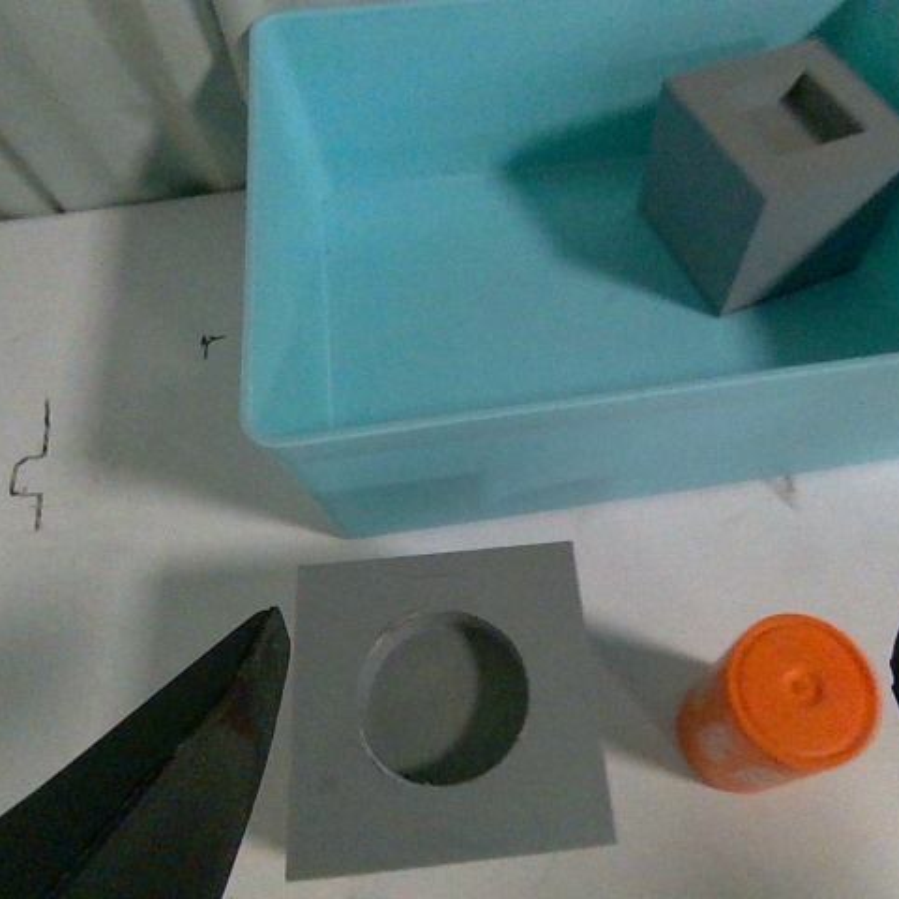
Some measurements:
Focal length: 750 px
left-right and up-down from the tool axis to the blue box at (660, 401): Right 4.2 centimetres / down 3.8 centimetres.
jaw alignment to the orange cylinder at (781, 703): Right 7.2 centimetres / down 10.2 centimetres.
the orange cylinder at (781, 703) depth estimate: 21.9 centimetres.
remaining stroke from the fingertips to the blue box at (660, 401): 14.7 centimetres.
